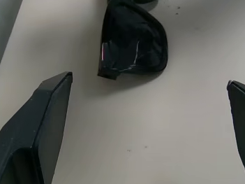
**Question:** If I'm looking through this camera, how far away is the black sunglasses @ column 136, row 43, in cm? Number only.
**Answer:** 22.7

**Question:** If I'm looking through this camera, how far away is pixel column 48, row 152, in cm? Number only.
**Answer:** 9.2

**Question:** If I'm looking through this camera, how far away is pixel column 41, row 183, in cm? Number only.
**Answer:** 8.9

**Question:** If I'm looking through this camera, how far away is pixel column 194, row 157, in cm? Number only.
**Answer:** 19.2

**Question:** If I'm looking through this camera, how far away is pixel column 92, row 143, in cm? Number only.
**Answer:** 19.5

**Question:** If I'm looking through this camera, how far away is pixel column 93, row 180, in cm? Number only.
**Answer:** 18.2

